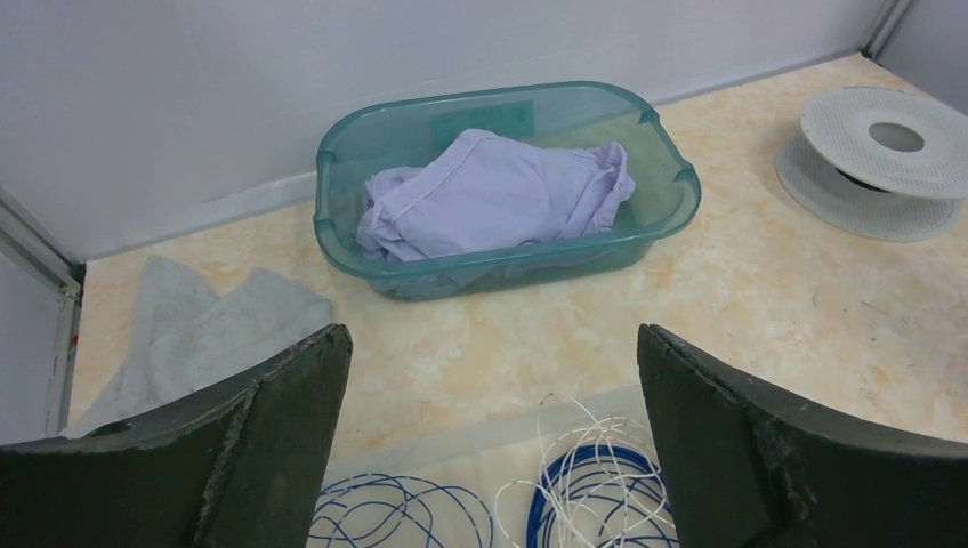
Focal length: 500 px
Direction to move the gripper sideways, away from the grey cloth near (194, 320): right.
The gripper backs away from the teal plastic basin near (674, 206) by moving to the left.
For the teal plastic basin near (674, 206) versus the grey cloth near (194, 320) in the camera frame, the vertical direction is up.
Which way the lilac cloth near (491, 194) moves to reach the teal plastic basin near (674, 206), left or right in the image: right.
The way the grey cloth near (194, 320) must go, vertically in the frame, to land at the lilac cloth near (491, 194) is up.
